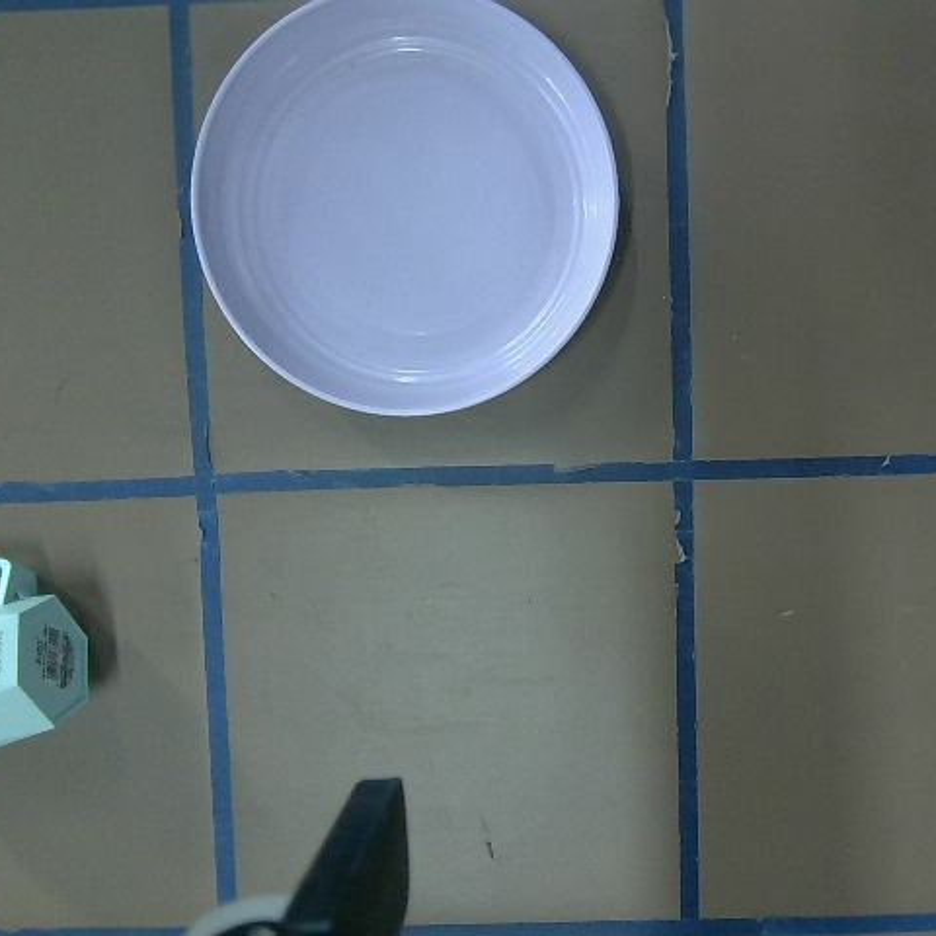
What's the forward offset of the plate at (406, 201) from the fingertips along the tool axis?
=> 30.6 centimeters ahead.
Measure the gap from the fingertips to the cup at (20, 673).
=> About 37.5 centimeters.
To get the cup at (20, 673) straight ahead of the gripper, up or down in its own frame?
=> Move the gripper down.
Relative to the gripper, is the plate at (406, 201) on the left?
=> yes
